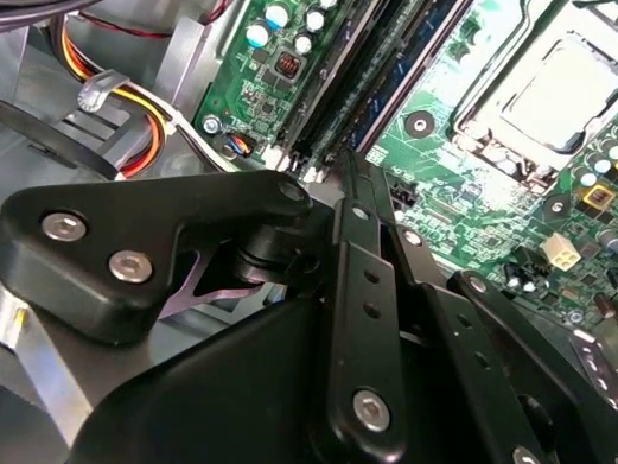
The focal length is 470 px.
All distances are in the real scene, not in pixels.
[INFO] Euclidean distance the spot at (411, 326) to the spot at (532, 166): 0.13 metres
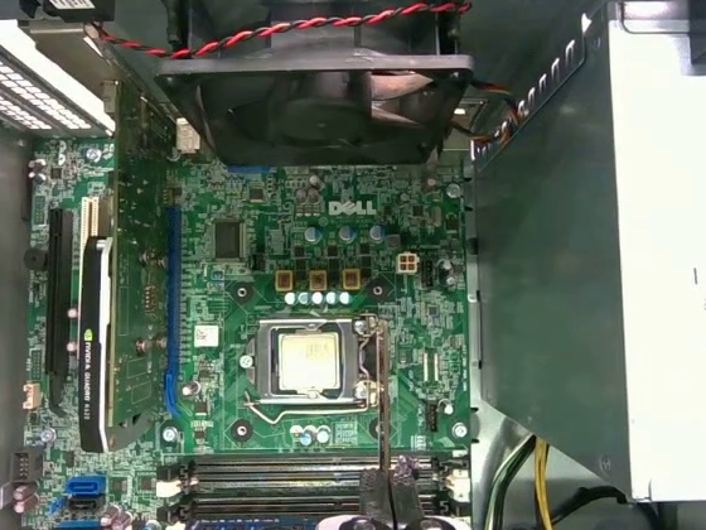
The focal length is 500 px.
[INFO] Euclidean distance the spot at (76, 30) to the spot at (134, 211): 0.08 metres
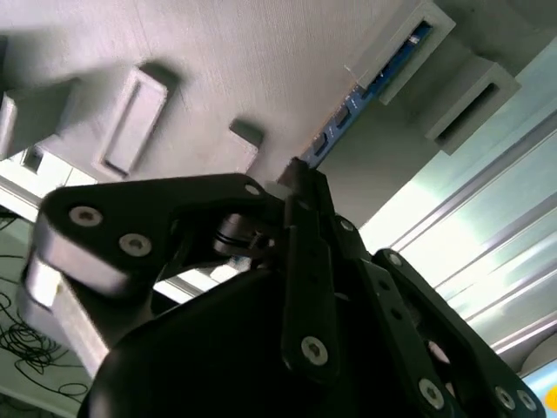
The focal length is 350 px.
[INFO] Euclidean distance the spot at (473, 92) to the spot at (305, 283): 0.11 metres
